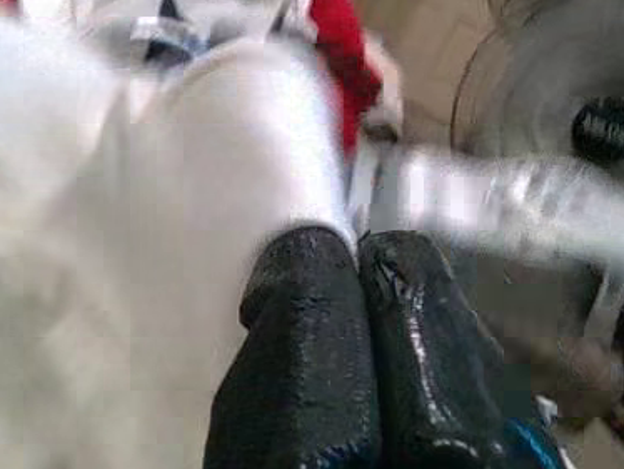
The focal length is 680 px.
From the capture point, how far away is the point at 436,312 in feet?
0.234

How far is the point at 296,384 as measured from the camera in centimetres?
6.2

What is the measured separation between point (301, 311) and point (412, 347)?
12mm

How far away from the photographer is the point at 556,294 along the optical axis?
0.239 metres

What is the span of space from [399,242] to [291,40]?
0.431 meters

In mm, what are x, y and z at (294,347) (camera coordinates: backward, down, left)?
(-65, 11, 2)

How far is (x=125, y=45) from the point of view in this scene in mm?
413

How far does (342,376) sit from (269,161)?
0.187 feet

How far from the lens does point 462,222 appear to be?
24.3 cm

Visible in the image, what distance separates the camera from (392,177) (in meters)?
0.262

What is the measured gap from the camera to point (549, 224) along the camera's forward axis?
24.9cm

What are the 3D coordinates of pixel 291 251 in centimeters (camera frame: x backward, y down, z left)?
(-8.3, 0.2, 0.3)

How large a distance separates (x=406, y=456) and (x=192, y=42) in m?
0.410

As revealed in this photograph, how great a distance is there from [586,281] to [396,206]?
72 millimetres

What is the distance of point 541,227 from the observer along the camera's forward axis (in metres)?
0.247

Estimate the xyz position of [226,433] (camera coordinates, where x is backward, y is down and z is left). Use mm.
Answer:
(-63, 19, 8)

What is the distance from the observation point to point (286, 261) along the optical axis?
0.081 m
